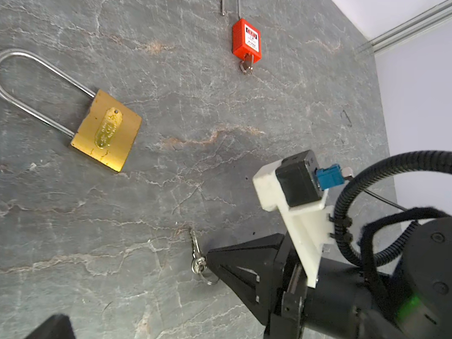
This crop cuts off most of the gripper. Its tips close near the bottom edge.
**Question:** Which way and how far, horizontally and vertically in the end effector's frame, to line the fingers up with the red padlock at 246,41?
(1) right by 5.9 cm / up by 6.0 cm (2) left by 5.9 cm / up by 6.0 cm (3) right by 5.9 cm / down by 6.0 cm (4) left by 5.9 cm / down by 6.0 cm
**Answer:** 1

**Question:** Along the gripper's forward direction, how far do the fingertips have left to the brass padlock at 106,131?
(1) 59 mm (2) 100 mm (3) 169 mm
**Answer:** 3

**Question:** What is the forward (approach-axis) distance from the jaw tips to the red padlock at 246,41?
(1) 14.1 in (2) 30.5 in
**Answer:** 1

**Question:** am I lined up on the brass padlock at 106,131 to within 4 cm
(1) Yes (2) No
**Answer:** 2

